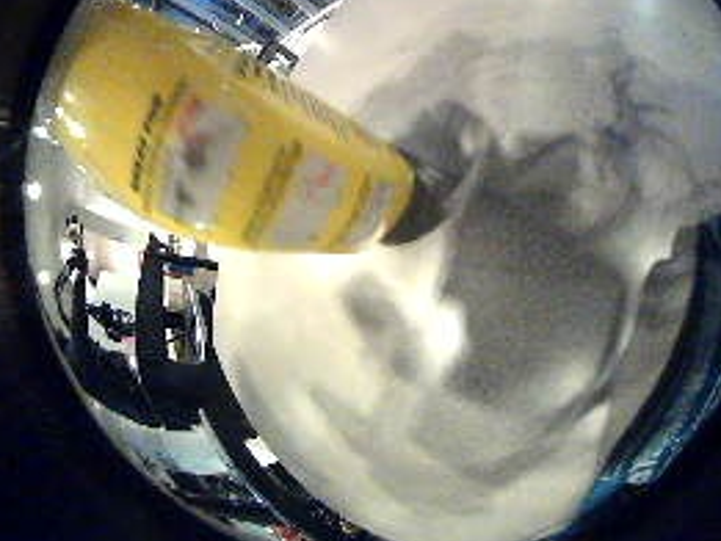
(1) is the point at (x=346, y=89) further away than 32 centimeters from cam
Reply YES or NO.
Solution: NO
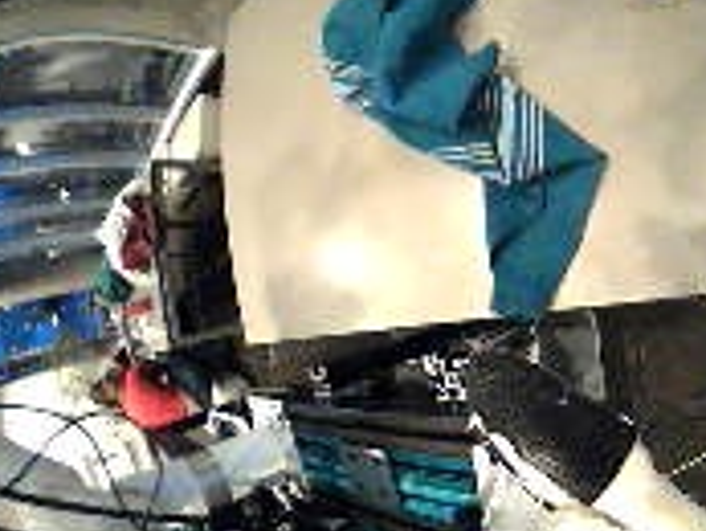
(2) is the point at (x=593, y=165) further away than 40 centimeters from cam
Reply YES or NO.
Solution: NO
